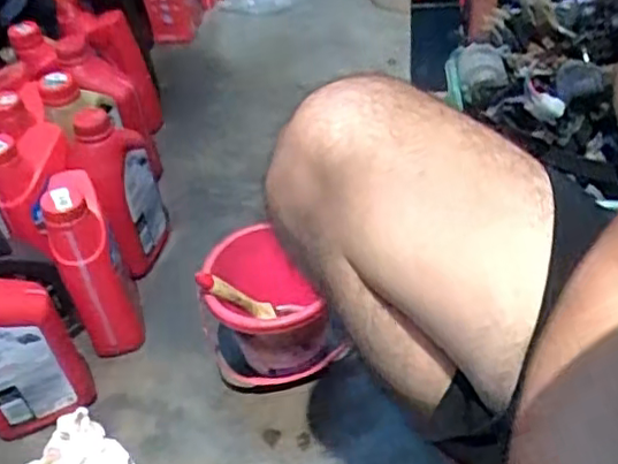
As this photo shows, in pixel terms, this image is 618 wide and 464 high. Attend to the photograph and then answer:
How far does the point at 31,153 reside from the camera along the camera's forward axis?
3.148 feet

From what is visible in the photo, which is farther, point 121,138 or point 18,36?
point 18,36

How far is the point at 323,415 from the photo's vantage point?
76.4cm

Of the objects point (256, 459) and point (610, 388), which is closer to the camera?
point (610, 388)

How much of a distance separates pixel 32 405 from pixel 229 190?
49.9 centimetres

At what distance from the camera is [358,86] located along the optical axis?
41.4 centimetres

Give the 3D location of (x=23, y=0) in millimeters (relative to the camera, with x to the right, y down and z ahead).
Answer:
(-575, -466, 1438)

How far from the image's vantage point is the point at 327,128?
0.40 metres

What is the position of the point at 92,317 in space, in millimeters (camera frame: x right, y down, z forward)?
(-254, 100, 826)

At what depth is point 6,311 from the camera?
0.68m

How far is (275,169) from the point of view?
425mm

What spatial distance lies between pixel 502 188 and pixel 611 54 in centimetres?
45.7

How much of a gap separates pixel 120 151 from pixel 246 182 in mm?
363

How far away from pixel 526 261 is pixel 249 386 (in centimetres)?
47.3

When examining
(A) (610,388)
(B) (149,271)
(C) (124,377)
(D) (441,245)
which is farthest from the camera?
(B) (149,271)

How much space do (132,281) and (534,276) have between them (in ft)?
2.23

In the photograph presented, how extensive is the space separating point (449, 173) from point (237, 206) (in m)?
0.76

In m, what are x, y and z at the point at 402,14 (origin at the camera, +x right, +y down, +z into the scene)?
(0.191, -0.445, 1.432)

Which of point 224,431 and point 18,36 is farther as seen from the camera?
point 18,36

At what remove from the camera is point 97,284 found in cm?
77.4

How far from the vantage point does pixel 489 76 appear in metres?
0.92

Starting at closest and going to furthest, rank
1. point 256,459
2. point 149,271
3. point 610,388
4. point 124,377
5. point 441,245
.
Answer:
point 610,388 < point 441,245 < point 256,459 < point 124,377 < point 149,271

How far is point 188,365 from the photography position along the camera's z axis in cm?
84.6
